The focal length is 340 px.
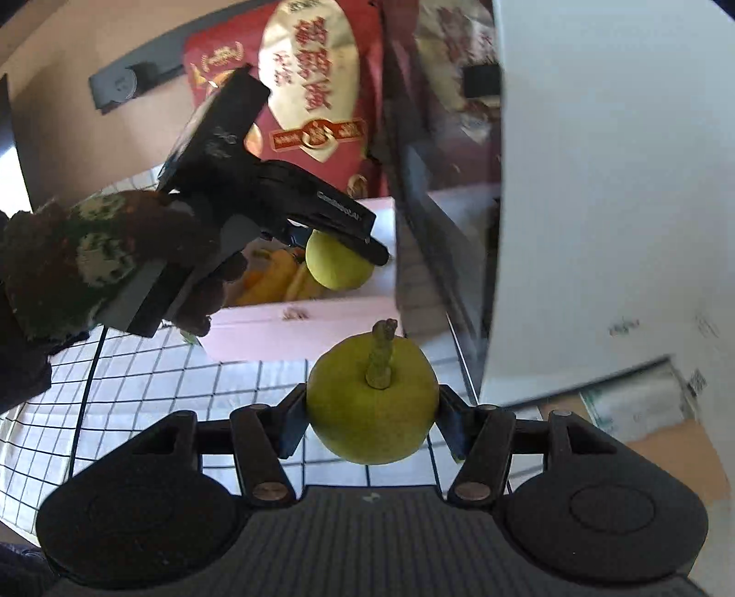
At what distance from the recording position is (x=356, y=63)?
1.062 ft

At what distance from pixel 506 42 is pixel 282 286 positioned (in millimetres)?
318

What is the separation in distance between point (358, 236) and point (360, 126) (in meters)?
0.211

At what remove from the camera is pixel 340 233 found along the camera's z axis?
9.02 inches

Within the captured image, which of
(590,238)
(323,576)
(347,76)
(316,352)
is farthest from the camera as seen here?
(347,76)

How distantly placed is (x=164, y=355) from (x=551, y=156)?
1.335 ft

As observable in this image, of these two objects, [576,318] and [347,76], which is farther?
[347,76]

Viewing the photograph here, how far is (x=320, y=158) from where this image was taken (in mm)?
389

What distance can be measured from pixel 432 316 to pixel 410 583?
12.04 inches

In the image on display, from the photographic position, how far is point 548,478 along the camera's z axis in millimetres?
55

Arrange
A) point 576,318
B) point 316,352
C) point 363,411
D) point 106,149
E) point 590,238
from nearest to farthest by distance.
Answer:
1. point 363,411
2. point 590,238
3. point 576,318
4. point 316,352
5. point 106,149

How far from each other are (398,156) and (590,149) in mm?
358

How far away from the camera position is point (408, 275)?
39.0 centimetres

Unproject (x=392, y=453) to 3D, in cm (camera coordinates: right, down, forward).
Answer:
(0.7, 4.9, 10.5)

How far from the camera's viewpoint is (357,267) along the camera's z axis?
27.7 centimetres

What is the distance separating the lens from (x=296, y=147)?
0.382 m

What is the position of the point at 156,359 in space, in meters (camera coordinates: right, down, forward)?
(-0.252, 0.063, 0.339)

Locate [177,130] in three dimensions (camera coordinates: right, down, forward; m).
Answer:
(-0.323, -0.292, 0.445)

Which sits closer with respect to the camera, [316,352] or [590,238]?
[590,238]

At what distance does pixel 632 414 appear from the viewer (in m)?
0.198

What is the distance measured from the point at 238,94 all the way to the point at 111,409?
343 mm

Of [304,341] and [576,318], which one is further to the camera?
[304,341]

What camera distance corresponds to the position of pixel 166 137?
449mm
